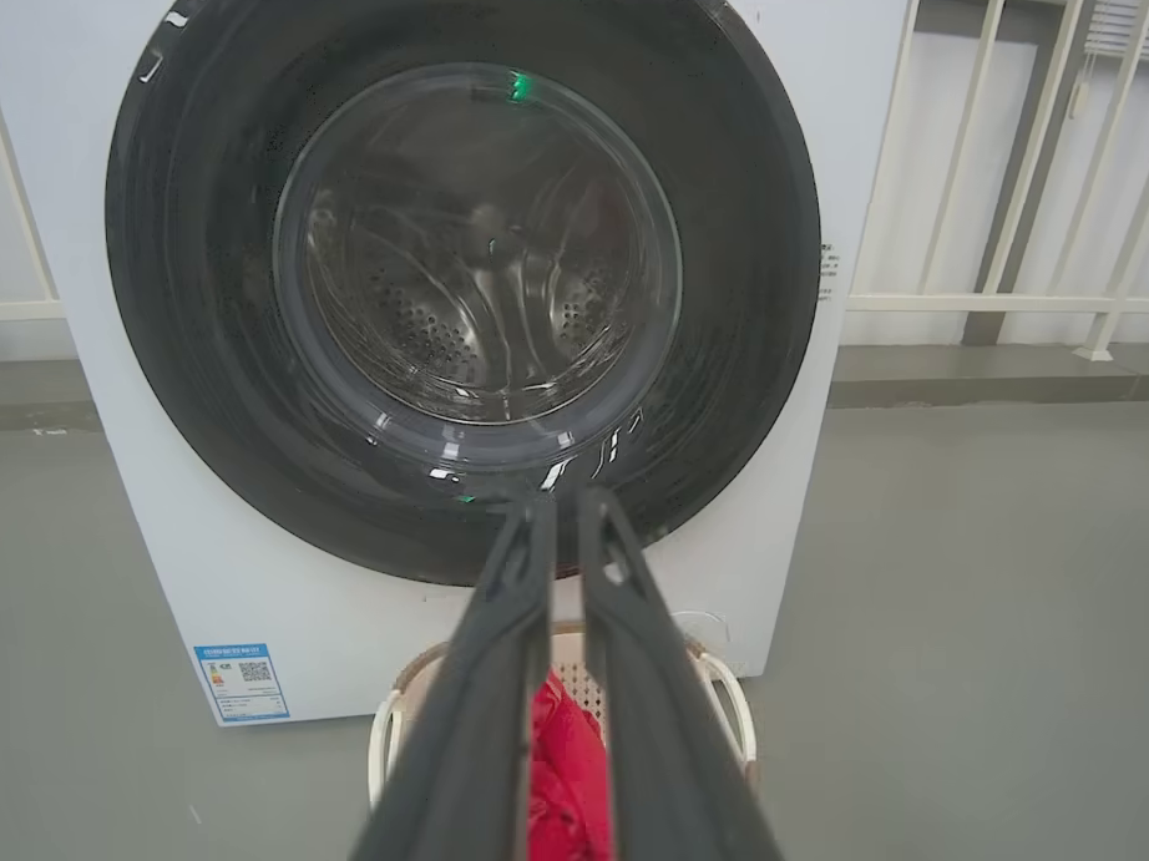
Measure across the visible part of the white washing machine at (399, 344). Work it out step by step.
True span: about 56.9 cm
Edge pixels: (77, 344), (835, 344)
Span in the image = 835 - 77 = 758 px
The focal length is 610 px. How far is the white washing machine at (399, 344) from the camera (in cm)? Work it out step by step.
Depth = focal length * true span / span in the image = 610 * 56.9 / 758 = 45.8 cm
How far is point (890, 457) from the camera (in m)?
1.119
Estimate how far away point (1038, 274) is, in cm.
152.1
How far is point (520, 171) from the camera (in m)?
0.430
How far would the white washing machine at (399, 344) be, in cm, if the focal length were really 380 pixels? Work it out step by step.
Depth = focal length * true span / span in the image = 380 * 56.9 / 758 = 28.5 cm
